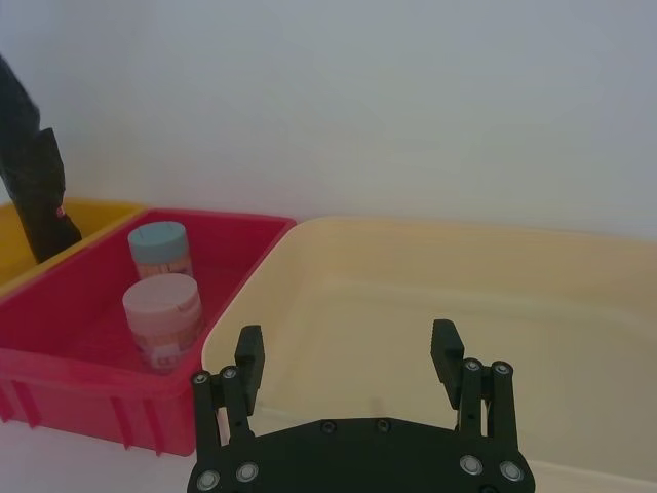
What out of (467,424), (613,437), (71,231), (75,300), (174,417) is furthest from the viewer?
(71,231)

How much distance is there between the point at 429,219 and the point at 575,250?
13.2 cm

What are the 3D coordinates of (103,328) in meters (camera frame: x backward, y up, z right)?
(-0.369, -0.075, -0.209)

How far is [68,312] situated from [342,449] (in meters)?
0.334

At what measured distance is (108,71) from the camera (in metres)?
0.417

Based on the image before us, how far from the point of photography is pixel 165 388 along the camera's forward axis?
21.7 centimetres

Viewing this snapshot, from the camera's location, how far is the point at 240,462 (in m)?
0.102

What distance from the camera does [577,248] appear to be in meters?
0.360

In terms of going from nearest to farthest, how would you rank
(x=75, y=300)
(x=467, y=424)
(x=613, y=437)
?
(x=467, y=424) < (x=613, y=437) < (x=75, y=300)

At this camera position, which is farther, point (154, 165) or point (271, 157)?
point (154, 165)

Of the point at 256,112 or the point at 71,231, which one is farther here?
the point at 71,231

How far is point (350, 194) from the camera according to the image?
41.6 centimetres

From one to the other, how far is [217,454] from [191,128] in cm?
38.9

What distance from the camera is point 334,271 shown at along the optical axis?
16.84 inches

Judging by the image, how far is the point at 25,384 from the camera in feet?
0.818

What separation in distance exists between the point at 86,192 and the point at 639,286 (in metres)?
0.611

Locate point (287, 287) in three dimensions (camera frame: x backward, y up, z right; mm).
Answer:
(-374, -37, -39)

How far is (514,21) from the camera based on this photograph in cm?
30.2

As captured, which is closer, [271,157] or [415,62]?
[415,62]

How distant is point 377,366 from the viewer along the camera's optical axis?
0.332 metres

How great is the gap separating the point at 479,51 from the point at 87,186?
465 mm

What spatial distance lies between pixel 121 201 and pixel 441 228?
1.220 ft

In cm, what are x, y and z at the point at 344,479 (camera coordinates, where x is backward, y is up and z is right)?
(-9.6, -5.6, 0.3)
